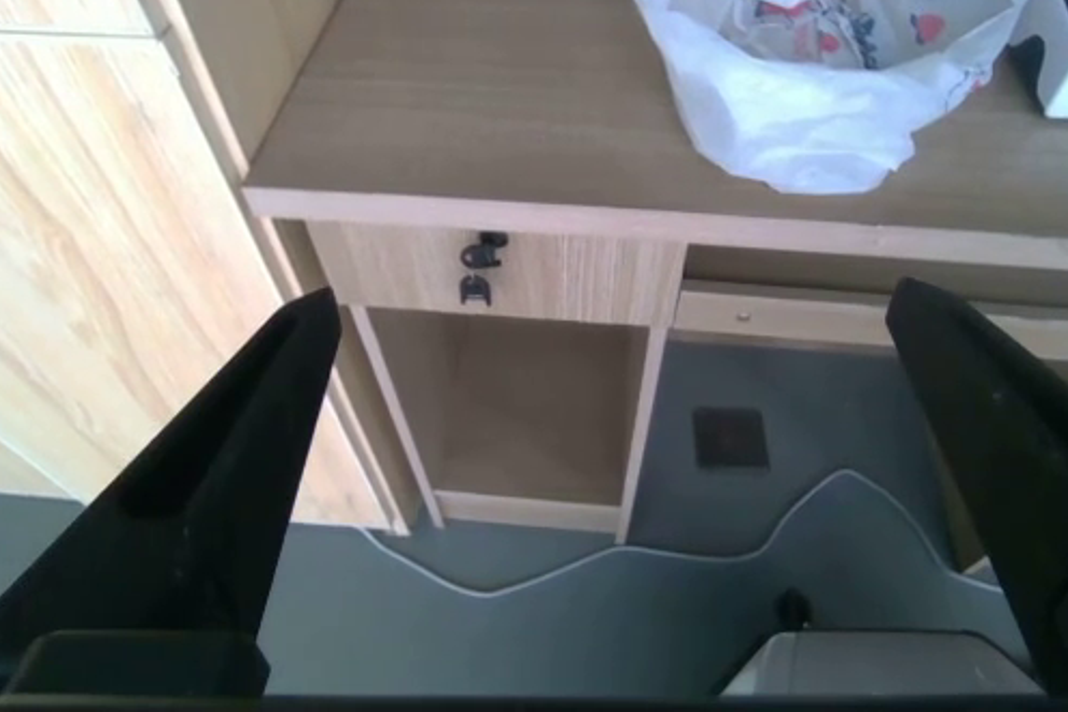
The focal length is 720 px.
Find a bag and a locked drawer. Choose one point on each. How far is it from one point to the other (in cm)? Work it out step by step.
Bag: at (830, 44), depth: about 61.0 cm
Locked drawer: at (599, 280), depth: about 57.1 cm
Offset across the image: about 28.6 cm
Depth offset = 61.0 - 57.1 = 3.9 cm
Total distance = sqrt(offset across the image^2 + depth offset^2) = sqrt(28.6^2 + 3.9^2) = 28.9 cm
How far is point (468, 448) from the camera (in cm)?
99.8
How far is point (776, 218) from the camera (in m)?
0.489
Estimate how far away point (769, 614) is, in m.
0.996
